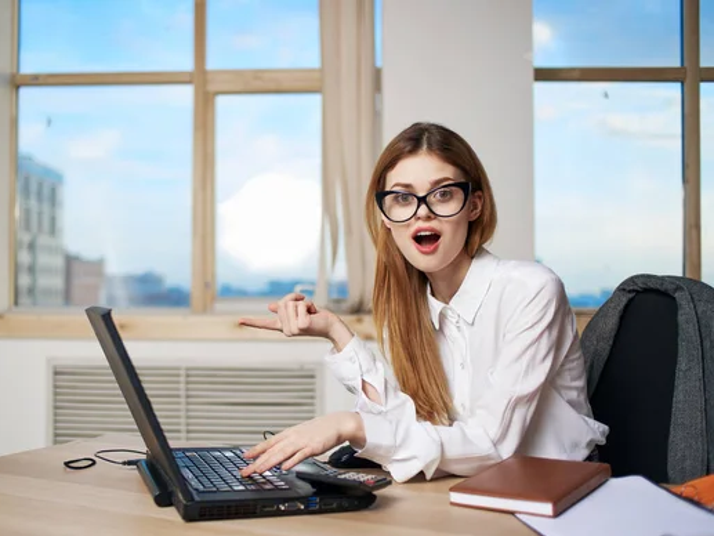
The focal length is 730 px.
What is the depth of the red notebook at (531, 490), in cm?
96.6
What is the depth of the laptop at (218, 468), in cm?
95.4
